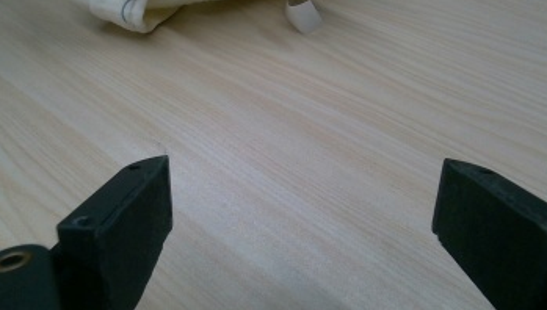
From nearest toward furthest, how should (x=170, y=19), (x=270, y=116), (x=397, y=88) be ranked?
(x=270, y=116), (x=397, y=88), (x=170, y=19)

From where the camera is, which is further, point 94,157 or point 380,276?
point 94,157

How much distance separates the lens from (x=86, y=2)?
0.206 metres

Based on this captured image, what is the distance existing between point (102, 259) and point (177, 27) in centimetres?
20.5

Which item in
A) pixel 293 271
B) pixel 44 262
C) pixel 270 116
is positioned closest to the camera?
pixel 44 262

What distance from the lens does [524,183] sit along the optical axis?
17.4 cm

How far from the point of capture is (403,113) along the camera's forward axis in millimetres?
200

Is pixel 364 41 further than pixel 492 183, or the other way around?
pixel 364 41

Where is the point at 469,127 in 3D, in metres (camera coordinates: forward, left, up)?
(0.197, -0.113, 0.016)

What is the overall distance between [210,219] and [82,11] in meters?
0.191

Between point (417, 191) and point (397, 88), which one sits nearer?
point (417, 191)

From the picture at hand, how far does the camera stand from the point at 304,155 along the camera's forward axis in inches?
6.81

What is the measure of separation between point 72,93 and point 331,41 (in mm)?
168

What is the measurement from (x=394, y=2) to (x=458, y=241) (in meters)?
0.262

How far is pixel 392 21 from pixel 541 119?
12.3cm

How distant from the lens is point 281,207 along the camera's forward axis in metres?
0.154

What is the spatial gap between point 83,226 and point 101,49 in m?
0.184

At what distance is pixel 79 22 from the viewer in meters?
0.228

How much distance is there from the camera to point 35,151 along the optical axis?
0.160m

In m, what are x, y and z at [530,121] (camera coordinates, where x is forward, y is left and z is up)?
(0.205, -0.154, 0.020)

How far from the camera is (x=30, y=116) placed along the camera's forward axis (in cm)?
17.3

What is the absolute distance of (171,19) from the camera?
239 mm

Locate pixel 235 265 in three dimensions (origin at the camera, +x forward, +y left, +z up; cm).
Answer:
(13.6, 1.5, -4.4)
